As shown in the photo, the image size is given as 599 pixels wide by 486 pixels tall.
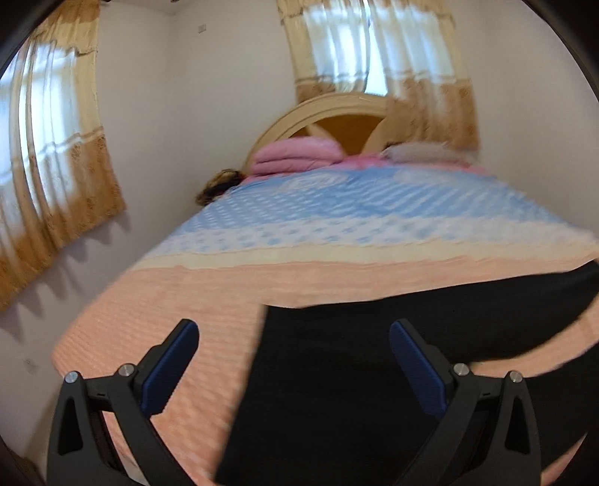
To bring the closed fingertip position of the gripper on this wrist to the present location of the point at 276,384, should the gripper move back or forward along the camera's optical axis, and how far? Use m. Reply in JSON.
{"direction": "forward", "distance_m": 0.085}

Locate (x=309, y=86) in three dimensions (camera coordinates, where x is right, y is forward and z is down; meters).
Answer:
(0.140, 1.472, -1.354)

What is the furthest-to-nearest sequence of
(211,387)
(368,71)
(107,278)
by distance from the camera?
(368,71) > (107,278) > (211,387)

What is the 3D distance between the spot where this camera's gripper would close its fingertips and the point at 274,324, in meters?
0.195

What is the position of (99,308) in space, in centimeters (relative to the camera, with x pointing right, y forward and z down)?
(-48.1, 41.3, 13.3)

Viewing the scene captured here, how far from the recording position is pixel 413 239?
45.8 cm

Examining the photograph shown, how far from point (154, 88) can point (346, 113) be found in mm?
1650

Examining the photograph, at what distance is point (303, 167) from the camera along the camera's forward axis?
4.503 ft

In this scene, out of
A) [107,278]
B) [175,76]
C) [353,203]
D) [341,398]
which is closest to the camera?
[341,398]

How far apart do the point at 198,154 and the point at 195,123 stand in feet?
1.061

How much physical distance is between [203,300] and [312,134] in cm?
168.2

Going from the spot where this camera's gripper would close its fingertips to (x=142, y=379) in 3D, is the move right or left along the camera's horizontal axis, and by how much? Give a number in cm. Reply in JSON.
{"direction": "left", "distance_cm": 5.3}

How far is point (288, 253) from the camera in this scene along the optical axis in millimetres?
500

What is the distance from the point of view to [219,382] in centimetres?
24.4

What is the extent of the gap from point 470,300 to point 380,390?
0.192 m

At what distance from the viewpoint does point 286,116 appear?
163.5cm

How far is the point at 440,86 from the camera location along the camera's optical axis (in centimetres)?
114.6

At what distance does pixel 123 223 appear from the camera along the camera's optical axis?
1.265 meters

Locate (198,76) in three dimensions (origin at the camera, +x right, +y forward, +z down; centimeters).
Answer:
(-89.7, 155.8, -172.0)

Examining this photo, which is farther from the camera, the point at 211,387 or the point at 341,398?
the point at 211,387

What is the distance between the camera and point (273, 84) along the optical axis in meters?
1.538

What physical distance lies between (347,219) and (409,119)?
1.425m

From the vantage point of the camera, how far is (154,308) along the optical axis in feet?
1.291

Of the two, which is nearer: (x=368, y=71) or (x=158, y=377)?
(x=158, y=377)

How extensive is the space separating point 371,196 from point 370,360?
25.76 inches

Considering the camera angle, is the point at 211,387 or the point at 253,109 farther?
the point at 253,109

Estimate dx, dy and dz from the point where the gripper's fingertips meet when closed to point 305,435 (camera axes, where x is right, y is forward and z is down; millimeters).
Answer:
(12, 27, 124)
